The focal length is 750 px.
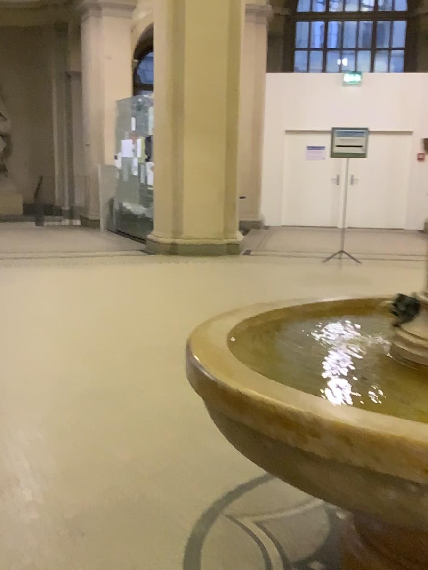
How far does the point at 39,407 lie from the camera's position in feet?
13.4

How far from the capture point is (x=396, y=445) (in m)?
1.61

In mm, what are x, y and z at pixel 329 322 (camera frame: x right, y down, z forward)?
(471, 152, 3071)

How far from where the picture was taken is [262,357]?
2.54 meters

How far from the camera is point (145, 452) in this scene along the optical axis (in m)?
3.53

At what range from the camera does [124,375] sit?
4.66 meters

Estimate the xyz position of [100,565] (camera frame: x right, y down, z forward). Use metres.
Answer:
(-0.39, 0.96, 2.53)

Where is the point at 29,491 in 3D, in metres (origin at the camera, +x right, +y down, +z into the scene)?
(-0.77, 0.86, 3.09)

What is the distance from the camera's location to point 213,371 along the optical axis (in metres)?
2.08

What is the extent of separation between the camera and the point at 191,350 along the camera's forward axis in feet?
7.59

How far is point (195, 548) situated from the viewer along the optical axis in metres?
2.36

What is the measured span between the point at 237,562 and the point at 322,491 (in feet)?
2.90

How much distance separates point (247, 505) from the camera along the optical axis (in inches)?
118
